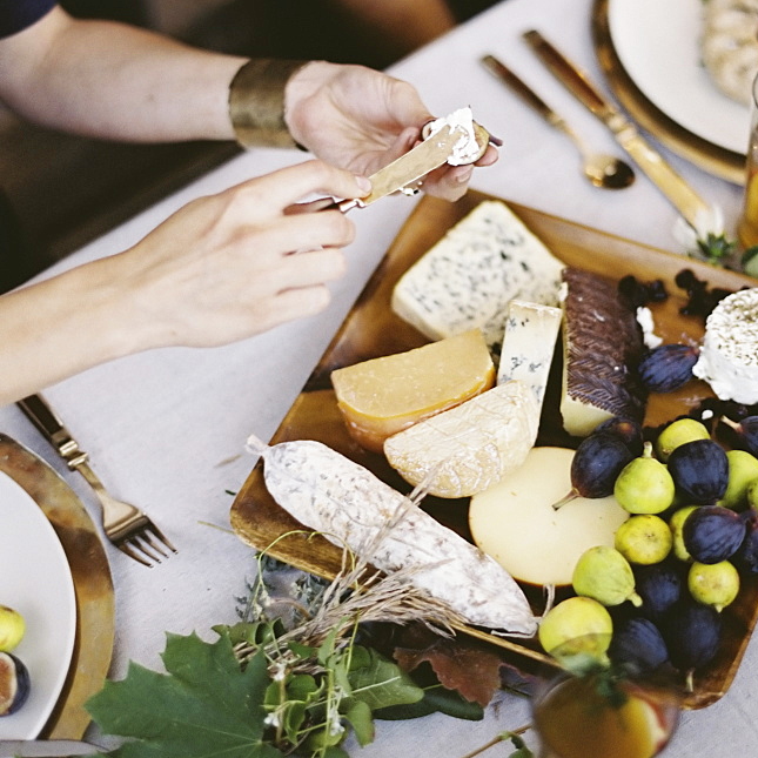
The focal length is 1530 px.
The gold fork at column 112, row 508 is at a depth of 97.4 centimeters.
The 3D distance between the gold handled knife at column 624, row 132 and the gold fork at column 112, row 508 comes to 45.5 centimeters.
